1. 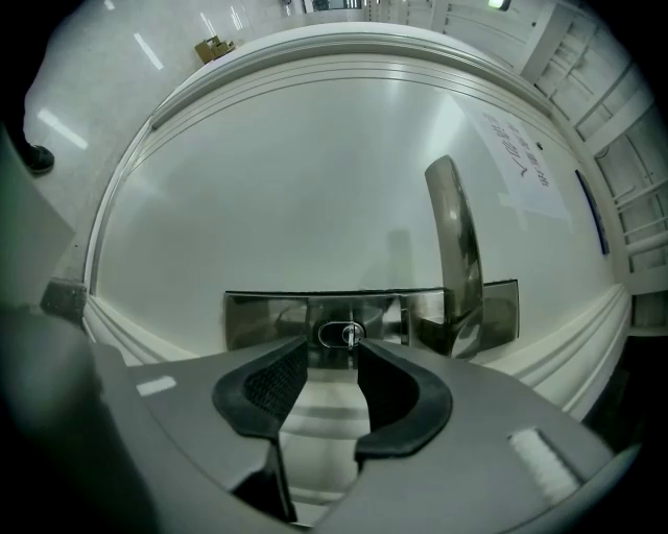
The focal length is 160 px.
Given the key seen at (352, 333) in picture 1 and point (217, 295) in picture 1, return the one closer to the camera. the key seen at (352, 333) in picture 1
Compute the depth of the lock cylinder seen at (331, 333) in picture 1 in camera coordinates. about 128 mm
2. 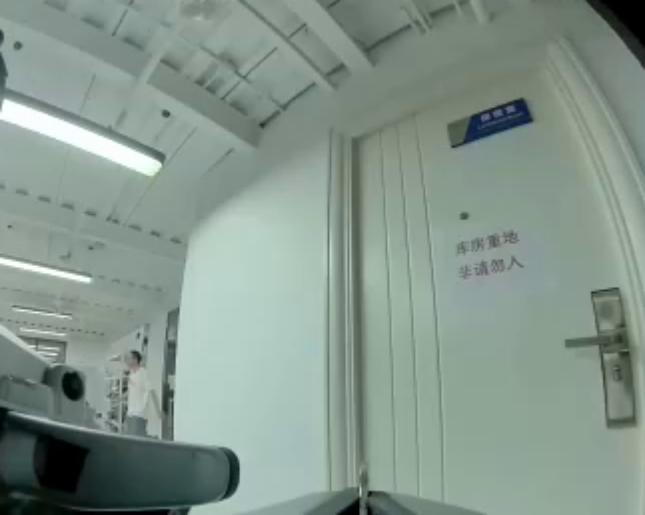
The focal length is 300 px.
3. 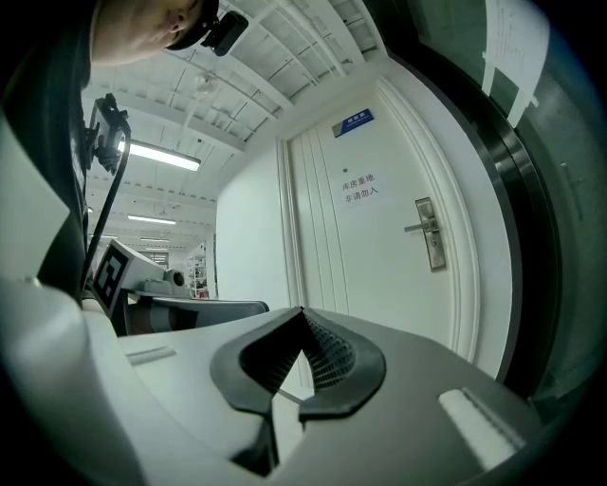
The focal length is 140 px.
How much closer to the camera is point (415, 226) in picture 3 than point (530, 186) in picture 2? 239 mm
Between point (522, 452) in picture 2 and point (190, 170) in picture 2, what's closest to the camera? point (522, 452) in picture 2
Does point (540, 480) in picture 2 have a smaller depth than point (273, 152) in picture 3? yep
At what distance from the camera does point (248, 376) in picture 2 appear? about 1335 mm
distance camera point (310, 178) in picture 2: about 1525 mm
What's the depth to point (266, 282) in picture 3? about 1126 mm
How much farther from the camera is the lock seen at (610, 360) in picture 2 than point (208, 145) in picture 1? 257 mm
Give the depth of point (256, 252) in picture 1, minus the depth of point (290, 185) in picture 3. -924 mm
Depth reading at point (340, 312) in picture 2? about 1066 mm
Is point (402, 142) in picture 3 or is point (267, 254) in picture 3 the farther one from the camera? point (267, 254) in picture 3
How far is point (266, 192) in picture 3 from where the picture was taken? about 1269 mm
